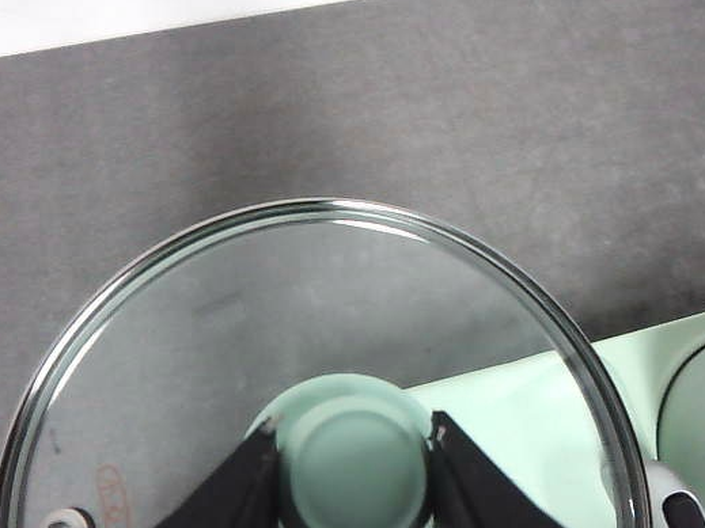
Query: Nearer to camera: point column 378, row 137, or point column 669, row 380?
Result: Point column 669, row 380
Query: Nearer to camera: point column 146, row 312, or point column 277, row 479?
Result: Point column 277, row 479
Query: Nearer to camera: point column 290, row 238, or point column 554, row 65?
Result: Point column 290, row 238
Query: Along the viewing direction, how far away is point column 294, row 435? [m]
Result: 0.110 m
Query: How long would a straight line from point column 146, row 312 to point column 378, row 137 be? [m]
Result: 0.320 m
